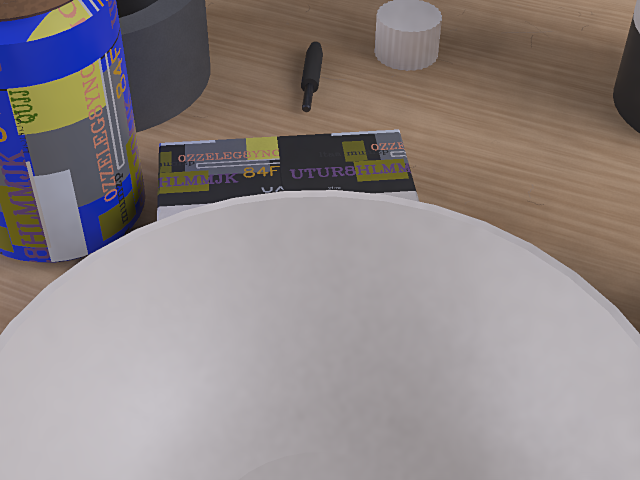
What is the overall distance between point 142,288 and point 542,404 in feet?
0.39

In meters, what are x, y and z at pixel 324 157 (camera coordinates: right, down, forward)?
(0.002, -0.031, 0.352)

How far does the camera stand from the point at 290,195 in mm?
283

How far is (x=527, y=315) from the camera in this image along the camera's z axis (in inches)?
10.79

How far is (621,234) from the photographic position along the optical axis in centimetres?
36.5

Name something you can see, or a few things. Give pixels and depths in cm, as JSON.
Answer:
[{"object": "plug", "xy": [311, 74], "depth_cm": 42.8}]

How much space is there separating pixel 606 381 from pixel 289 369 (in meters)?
0.10

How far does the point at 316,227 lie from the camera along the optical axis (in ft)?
0.95

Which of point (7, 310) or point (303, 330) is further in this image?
point (7, 310)

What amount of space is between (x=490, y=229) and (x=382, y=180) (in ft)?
0.25

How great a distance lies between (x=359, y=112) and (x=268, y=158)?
0.08m

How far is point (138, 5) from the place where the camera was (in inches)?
17.98

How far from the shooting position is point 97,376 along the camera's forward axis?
271 mm

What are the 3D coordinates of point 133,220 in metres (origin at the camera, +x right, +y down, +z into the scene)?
(-0.070, -0.007, 0.356)

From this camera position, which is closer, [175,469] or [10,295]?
[175,469]

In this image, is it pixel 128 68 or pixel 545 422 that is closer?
pixel 545 422

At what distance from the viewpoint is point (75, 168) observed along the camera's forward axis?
0.32m

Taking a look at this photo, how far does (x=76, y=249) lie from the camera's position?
13.45 inches
